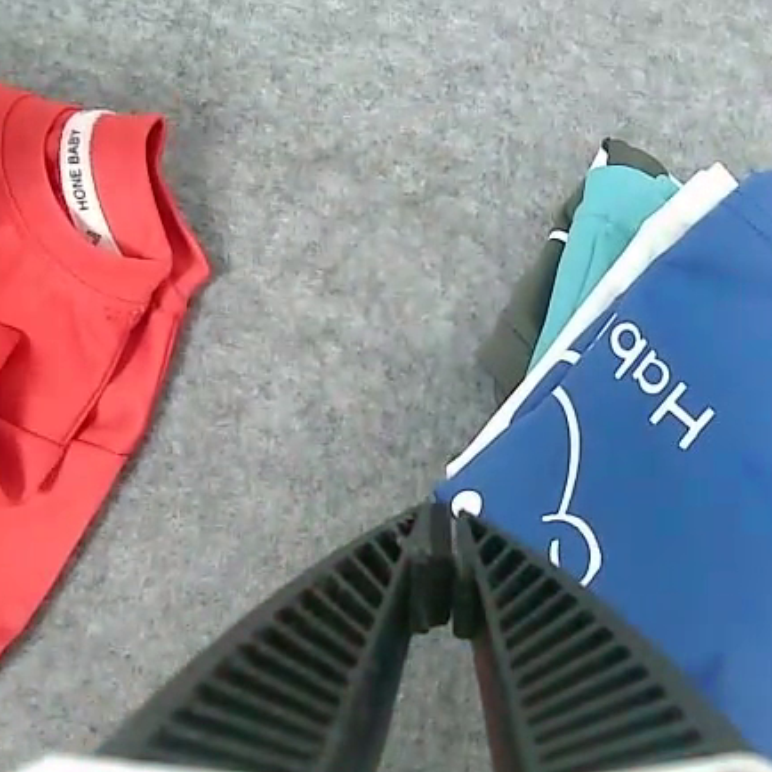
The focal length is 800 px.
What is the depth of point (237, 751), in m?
0.079
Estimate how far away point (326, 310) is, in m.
0.315
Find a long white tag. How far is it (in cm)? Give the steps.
Pixel: (77, 166)
Edge pixels: (81, 111), (92, 244)
Size in pixels = sqrt((92 - 81)**2 + (244 - 111)**2) = 133 px
Physical size ~ 4.5 cm
Depth = focal length * physical size / size in pixels = 800 * 4.5 / 133 = 27.1 cm
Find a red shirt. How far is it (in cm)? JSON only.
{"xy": [45, 326], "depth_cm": 27.8}
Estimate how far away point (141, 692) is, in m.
0.276
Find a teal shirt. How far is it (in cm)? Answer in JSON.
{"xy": [621, 196], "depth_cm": 32.3}
